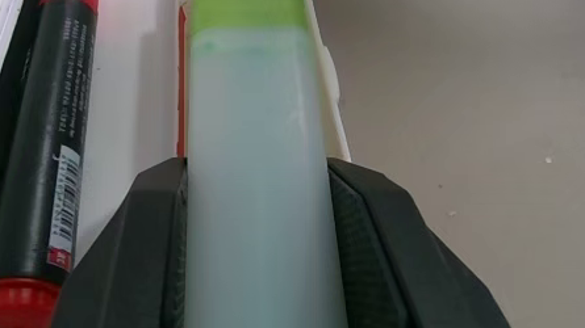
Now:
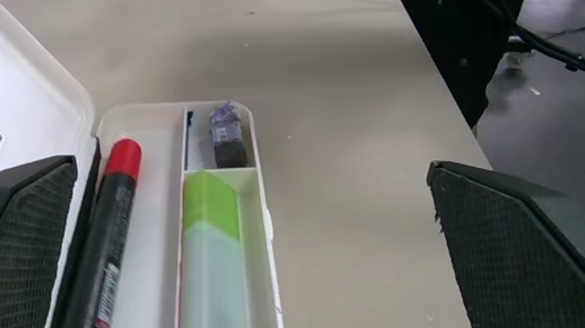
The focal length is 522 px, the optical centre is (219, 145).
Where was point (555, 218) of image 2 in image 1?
on the gripper
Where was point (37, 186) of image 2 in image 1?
on the gripper
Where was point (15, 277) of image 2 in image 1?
on the gripper
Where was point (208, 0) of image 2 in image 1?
out of view
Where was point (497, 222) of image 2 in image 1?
on the gripper
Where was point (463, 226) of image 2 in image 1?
on the gripper
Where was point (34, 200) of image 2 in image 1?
on the gripper
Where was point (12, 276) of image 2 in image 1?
on the gripper
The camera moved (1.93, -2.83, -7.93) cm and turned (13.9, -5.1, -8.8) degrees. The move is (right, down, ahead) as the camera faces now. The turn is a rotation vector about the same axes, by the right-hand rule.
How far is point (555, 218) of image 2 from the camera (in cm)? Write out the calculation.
In image 1: it moves with the camera, so can't triangulate
Depth by eye ≈ 7.0 cm
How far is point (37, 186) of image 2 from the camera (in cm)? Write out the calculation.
In image 1: it moves with the camera, so can't triangulate
Depth by eye ≈ 8.3 cm
